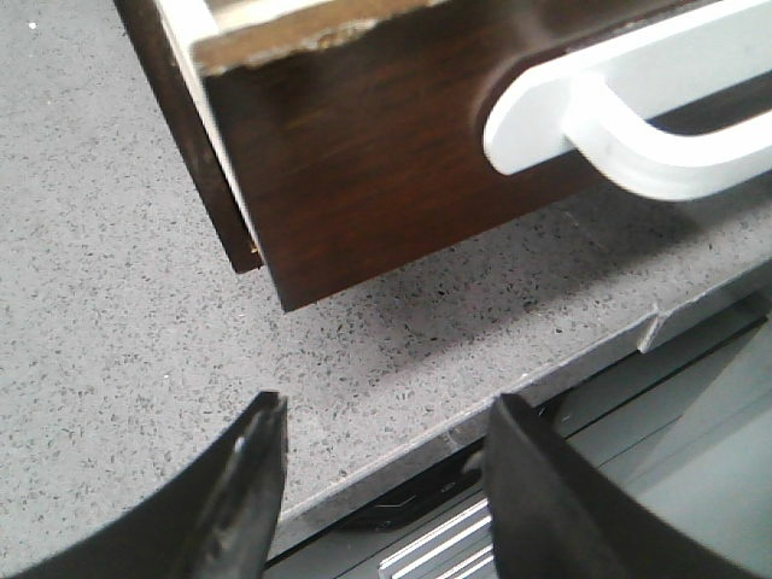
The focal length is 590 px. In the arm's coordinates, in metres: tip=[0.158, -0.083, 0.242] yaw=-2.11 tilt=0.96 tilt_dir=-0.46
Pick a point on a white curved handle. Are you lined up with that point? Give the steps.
White curved handle: pixel (655, 163)
Going straight down, the gripper lands at: (408, 553)
Error right in the image ~ 0.056 m
Error up in the image ~ 0.050 m
Image right, in the arm's axes = (cos(yaw), sin(yaw)) = (cos(-2.11), sin(-2.11)) = (-0.513, -0.858)
Image up, in the arm's axes = (-sin(yaw), cos(yaw)) = (0.858, -0.513)
Move = error right * image right + error up * image up = 0.056 * (-0.513, -0.858) + 0.050 * (0.858, -0.513) = (0.014, -0.074) m
Goal = tip + move = (0.158, -0.083) + (0.014, -0.074) = (0.172, -0.157) m
Distance to move = sqrt(0.014**2 + (-0.074)**2) = 0.075 m
Lined up (within 0.02 m)? 0.075 >= 0.02, so no
